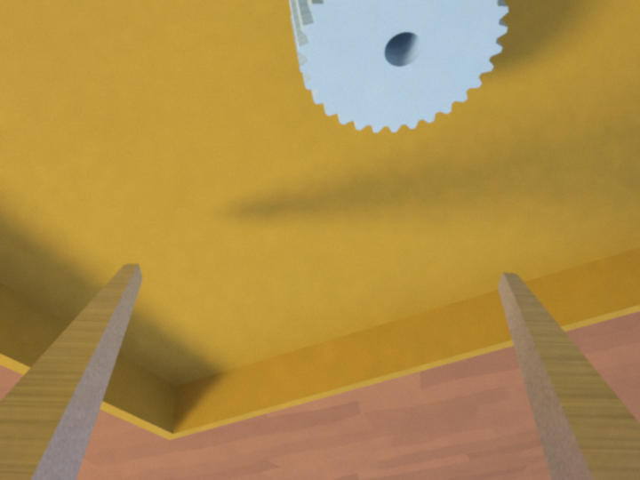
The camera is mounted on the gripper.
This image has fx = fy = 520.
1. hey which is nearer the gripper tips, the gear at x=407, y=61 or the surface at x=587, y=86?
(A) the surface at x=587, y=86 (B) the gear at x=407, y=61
(B) the gear at x=407, y=61
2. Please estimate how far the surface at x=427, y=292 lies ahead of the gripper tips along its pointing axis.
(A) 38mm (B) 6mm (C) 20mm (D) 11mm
(A) 38mm
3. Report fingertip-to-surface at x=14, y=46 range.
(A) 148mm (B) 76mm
(B) 76mm
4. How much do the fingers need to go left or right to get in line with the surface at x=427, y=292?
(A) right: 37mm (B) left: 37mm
(A) right: 37mm
